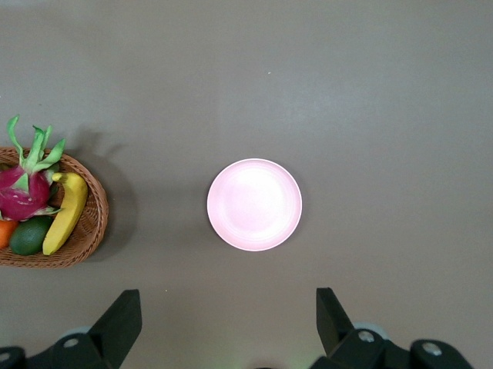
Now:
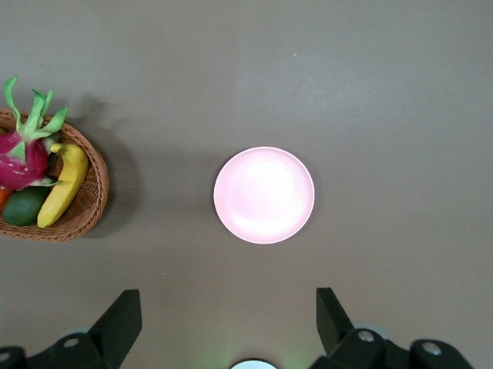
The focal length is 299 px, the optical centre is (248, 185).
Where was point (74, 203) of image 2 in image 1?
[76, 229]
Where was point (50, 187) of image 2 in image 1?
[53, 215]
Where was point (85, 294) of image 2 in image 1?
[92, 318]
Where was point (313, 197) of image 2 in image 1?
[300, 202]
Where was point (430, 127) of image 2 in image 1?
[401, 126]
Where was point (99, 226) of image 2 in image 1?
[101, 249]
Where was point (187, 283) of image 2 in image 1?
[190, 297]
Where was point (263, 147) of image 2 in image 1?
[249, 159]
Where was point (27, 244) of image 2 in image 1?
[33, 273]
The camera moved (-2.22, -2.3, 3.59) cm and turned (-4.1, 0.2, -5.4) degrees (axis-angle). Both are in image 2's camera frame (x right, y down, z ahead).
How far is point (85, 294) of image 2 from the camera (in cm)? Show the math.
Match in image 1: (92, 318)
Lens distortion: small
With the camera's turn undone = (92, 318) rotated by (4.1, -0.2, 5.4) degrees = (84, 279)
Shift in y = 279 − 294 = -15 px
Pixels from centre = 279 − 185 = 94 px
Depth = (focal length × move down − pixels from centre × move ahead) ÷ shift = (299 × (-2.3) − 94 × 3.59) ÷ (-15) = (-687.7 − 337.46) ÷ (-15) = -1025.16 ÷ (-15) = 68.3 cm
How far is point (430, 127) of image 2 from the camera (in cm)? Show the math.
Match in image 1: (401, 126)
Lens distortion: small
With the camera's turn undone = (401, 126) rotated by (4.1, -0.2, 5.4) degrees = (408, 119)
Shift in x = 408 − 430 = -22 px
Pixels from centre = 408 − 248 = 160 px
Depth = (focal length × move right − pixels from centre × move ahead) ÷ shift = (299 × (-2.22) − 160 × 3.59) ÷ (-22) = (-663.78 − 574.4) ÷ (-22) = -1238.18 ÷ (-22) = 56.3 cm
